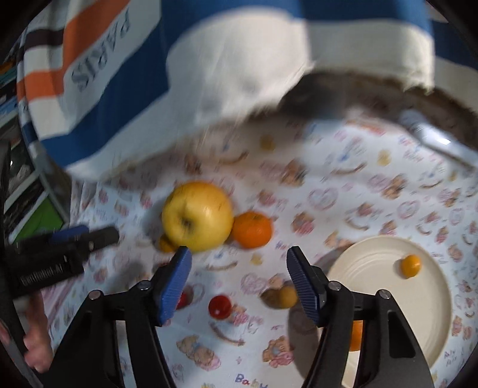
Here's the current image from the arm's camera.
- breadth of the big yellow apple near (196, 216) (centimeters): 8.4
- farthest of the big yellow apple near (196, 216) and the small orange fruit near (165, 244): small orange fruit
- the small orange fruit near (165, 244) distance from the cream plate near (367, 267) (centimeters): 25.6
